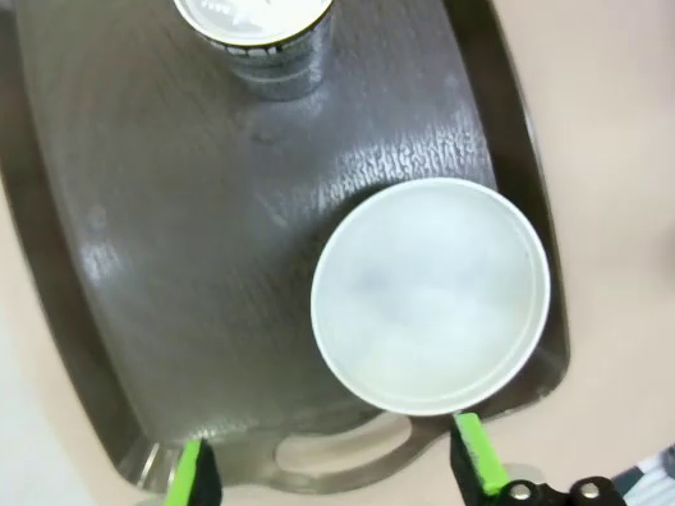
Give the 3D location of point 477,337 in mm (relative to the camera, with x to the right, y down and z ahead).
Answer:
(79, 47, 251)

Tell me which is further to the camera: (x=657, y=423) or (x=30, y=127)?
(x=657, y=423)

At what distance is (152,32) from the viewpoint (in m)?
0.218

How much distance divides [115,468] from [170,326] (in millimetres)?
106

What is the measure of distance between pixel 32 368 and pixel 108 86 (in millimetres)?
181

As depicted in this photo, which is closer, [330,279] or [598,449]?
[330,279]

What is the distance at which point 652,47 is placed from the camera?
268 mm

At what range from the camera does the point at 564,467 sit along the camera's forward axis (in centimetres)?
32.2

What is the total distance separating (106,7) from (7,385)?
0.246 meters

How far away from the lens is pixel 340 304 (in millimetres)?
243

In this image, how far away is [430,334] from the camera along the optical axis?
25.9 centimetres

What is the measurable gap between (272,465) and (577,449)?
0.244 meters

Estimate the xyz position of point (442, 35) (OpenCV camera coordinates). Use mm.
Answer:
(62, -125, 243)

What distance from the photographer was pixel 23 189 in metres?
0.222

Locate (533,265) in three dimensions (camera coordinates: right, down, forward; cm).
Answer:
(10.1, 0.6, 22.5)

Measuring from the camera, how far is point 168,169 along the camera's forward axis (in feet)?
0.770

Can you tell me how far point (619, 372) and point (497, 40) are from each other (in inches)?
10.51

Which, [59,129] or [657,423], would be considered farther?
[657,423]

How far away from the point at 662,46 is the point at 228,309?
371 mm

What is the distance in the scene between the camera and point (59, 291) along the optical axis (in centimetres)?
23.7

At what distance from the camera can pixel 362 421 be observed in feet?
0.925
